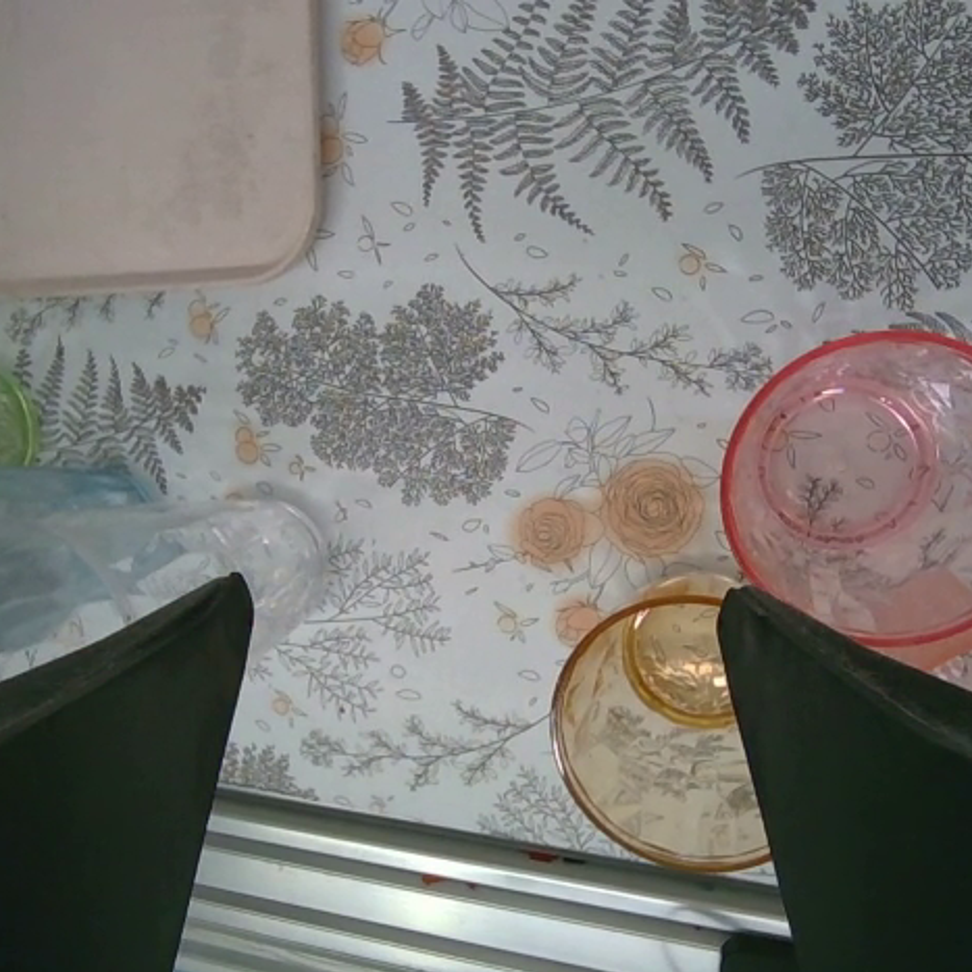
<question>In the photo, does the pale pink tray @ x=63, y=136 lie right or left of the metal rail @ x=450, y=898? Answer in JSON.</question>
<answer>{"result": "left"}</answer>
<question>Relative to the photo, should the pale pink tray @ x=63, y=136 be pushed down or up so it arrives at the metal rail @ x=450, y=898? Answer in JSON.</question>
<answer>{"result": "down"}</answer>
